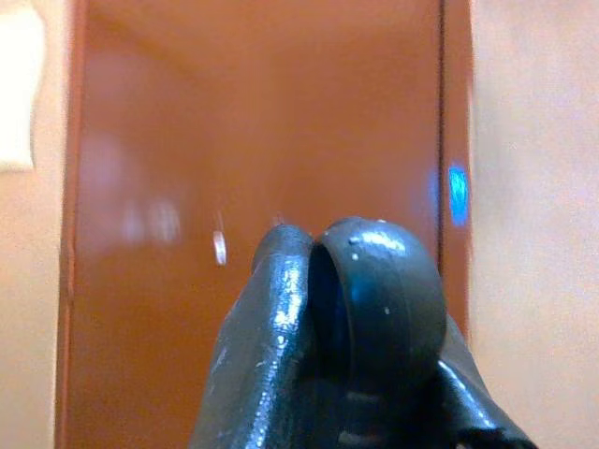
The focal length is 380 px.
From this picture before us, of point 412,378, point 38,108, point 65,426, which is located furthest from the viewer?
point 38,108

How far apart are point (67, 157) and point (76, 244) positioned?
0.683 ft

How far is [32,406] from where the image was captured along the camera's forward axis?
962mm

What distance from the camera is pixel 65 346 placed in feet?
2.824

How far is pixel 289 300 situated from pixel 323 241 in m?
0.011

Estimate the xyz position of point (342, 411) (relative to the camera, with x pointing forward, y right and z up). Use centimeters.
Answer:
(5.9, 0.6, -3.0)

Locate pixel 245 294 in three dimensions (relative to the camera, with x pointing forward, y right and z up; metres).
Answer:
(0.068, -0.010, -0.014)

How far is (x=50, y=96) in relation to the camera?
0.973m

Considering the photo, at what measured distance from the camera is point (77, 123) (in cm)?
87.2

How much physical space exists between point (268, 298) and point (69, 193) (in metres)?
0.984

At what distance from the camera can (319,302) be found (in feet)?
0.202

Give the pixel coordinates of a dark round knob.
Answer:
(374, 298)

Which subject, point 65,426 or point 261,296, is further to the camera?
point 65,426

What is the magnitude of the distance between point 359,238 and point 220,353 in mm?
29

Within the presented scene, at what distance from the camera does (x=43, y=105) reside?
3.199 feet

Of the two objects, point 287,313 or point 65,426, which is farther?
point 65,426

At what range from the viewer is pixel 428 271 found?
0.061m

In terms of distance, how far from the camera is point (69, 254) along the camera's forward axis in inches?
34.26
